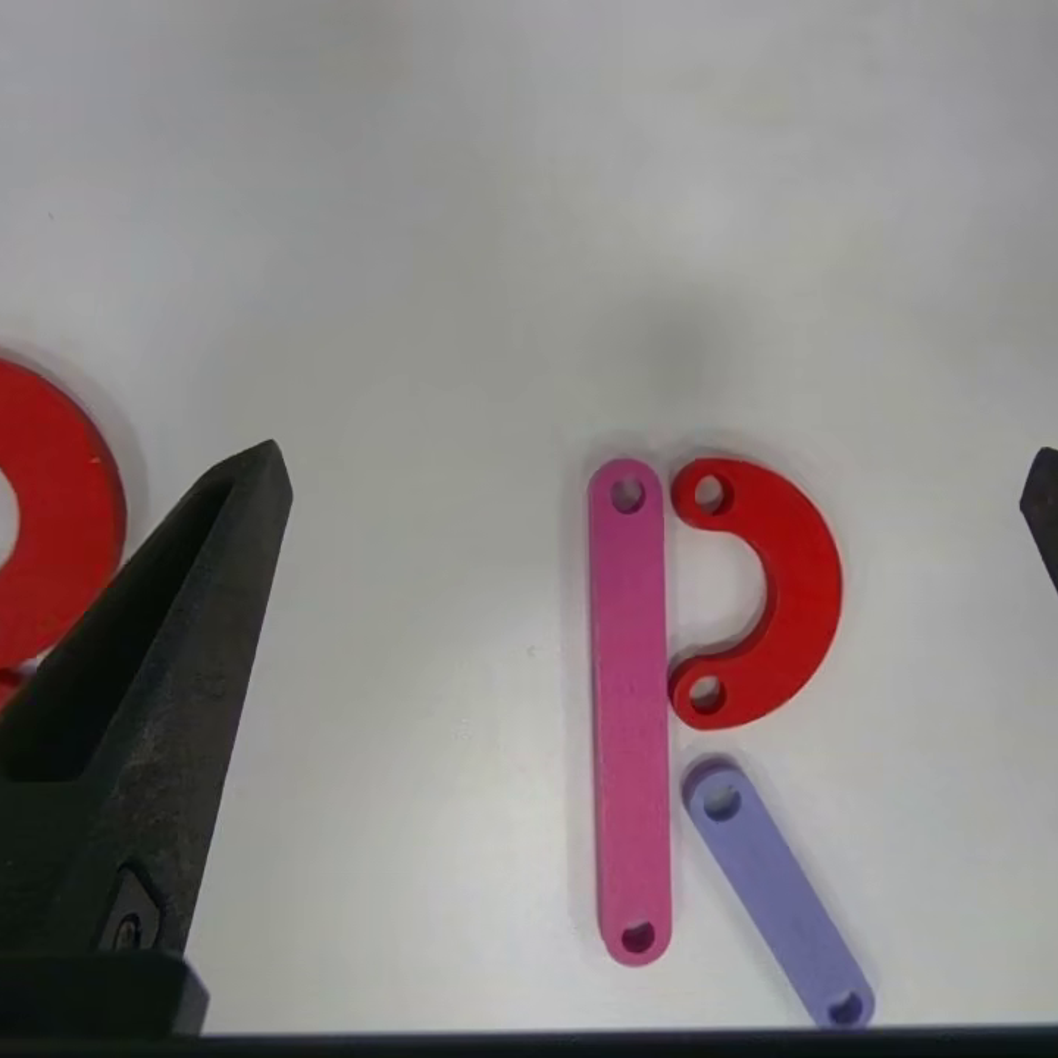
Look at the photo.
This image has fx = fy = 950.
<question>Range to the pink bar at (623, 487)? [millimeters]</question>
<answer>About 237 millimeters</answer>
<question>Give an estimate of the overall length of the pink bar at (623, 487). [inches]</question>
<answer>About 5.1 inches</answer>
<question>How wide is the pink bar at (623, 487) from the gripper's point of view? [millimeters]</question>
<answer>About 19 millimeters</answer>
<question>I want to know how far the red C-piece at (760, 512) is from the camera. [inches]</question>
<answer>About 9.5 inches</answer>
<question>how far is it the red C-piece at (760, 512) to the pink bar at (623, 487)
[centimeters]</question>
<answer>About 3.6 centimeters</answer>
